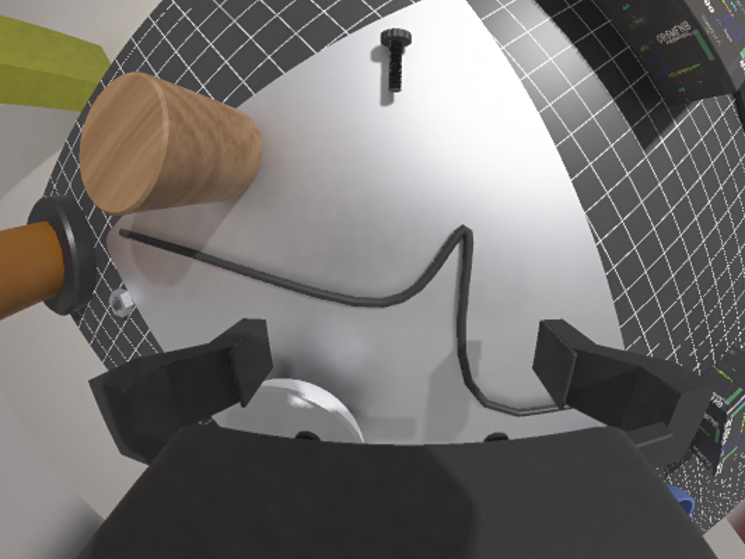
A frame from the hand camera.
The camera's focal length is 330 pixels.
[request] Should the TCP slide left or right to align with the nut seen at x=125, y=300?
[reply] Left.
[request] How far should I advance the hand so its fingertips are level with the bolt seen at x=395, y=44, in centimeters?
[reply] Roughly 3.3 cm.
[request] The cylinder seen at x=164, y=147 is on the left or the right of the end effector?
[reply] Left.
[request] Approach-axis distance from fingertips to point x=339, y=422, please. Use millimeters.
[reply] Roughly 39 mm.
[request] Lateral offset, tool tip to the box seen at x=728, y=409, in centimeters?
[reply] 22.8 cm to the right.
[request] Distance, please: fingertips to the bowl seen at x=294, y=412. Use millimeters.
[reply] Roughly 100 mm.
